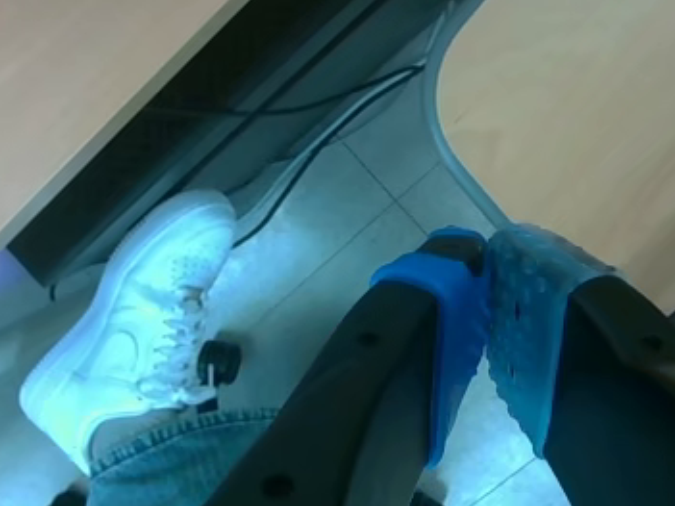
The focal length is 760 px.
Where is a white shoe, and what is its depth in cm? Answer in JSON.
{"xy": [125, 360], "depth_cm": 64.3}
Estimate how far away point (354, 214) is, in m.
1.186
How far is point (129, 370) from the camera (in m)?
0.642
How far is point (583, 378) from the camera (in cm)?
9.9
